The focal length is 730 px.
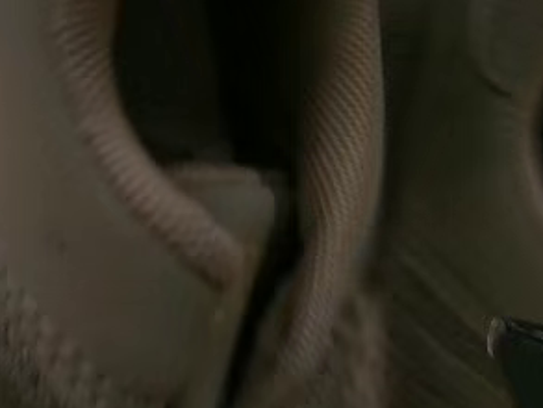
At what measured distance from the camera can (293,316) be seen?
0.084 metres

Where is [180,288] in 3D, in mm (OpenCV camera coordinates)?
(-9, 9, 74)

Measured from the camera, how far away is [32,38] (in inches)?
2.86

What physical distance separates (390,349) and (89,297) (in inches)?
3.35

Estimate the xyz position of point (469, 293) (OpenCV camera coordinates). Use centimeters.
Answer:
(3.7, 1.7, 14.3)

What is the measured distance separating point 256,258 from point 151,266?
1.2cm

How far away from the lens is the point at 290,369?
0.083 meters

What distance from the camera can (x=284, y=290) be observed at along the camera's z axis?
0.275 feet

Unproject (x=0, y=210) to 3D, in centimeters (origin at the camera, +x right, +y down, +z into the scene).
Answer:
(-3.1, 0.1, 8.1)

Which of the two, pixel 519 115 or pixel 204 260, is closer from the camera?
pixel 204 260

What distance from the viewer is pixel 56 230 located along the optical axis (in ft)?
0.253

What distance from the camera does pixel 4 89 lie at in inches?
3.02

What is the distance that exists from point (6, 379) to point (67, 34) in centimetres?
4.4

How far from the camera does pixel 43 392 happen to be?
8.5cm

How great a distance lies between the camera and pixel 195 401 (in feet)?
0.269

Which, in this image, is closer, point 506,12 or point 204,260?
point 204,260

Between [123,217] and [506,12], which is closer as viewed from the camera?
[123,217]

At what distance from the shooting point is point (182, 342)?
0.251 ft

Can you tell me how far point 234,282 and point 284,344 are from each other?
0.012 m

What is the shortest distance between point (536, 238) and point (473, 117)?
2.4cm
